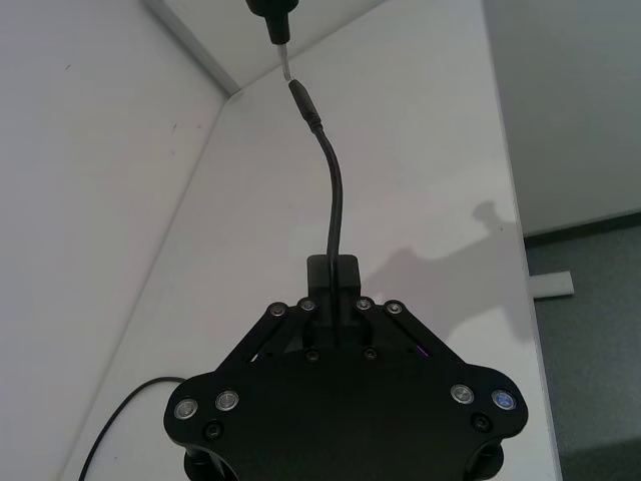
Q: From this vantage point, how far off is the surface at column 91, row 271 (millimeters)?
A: 582 mm.
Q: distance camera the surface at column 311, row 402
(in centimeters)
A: 9.9 cm.
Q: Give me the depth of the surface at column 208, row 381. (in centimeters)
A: 10.4 cm.
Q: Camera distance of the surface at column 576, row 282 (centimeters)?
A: 98.3 cm.
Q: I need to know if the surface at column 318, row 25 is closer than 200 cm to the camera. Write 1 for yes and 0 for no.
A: 1
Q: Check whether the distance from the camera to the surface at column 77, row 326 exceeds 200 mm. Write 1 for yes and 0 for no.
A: 1
